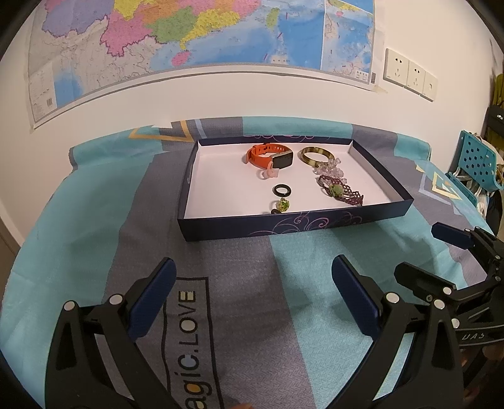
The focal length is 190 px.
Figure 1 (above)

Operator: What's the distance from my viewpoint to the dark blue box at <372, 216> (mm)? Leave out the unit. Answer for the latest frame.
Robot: 205
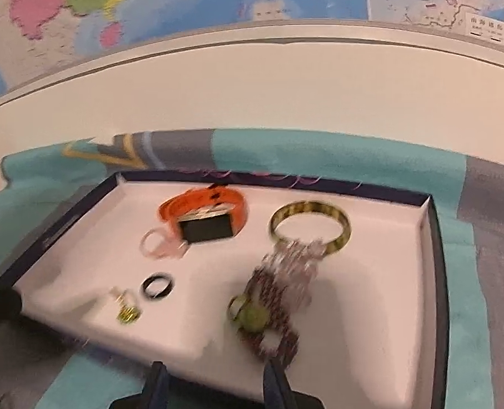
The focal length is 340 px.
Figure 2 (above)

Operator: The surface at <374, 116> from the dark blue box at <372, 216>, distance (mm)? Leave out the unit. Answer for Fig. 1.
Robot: 339
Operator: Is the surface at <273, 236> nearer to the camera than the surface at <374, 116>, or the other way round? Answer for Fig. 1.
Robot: surface at <273, 236>
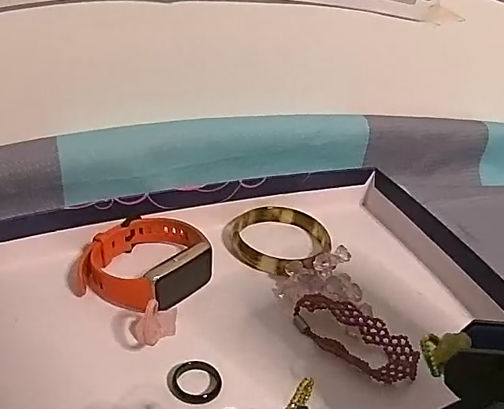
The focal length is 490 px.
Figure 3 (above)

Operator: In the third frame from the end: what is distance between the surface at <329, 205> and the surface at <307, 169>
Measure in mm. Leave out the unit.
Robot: 83
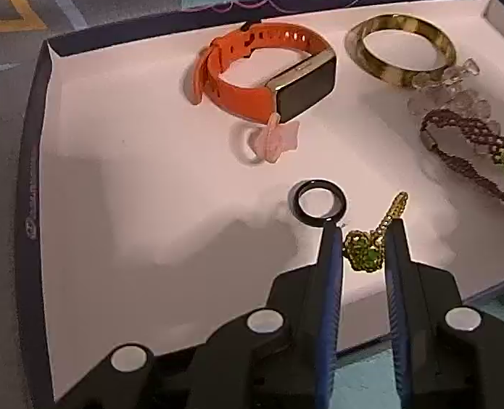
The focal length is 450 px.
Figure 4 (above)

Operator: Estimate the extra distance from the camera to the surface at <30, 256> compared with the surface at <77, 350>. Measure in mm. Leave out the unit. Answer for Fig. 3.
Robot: 47
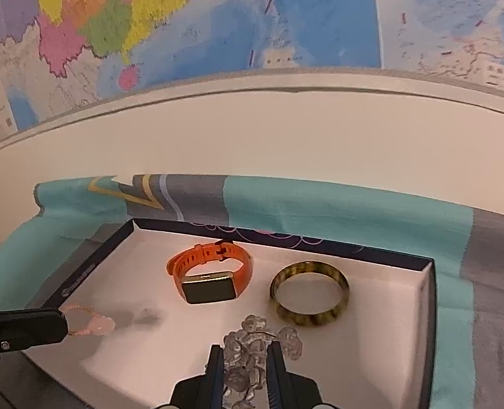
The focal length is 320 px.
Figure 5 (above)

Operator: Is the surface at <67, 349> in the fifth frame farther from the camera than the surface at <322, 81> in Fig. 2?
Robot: No
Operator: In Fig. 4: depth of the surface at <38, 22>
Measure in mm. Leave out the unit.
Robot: 263
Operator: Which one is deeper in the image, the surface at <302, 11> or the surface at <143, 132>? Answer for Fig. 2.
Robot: surface at <143, 132>
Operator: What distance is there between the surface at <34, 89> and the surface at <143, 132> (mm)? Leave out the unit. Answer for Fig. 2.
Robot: 217
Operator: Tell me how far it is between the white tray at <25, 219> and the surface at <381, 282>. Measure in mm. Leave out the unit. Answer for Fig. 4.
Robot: 139
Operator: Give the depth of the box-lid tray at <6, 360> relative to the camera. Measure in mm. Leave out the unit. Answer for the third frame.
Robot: 200
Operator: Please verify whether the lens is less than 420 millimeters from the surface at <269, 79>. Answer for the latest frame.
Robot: Yes
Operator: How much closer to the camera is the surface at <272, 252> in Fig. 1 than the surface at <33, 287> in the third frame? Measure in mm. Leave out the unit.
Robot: 61
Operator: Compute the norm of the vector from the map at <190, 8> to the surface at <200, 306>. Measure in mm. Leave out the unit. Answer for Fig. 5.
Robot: 288
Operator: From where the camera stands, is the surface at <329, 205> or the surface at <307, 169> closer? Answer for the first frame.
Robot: surface at <329, 205>
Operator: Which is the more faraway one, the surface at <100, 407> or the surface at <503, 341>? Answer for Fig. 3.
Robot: surface at <100, 407>
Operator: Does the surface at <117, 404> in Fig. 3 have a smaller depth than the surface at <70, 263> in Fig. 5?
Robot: Yes
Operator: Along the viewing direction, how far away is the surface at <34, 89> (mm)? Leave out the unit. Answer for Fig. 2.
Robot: 426
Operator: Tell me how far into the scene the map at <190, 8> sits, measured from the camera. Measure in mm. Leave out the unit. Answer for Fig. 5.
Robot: 274
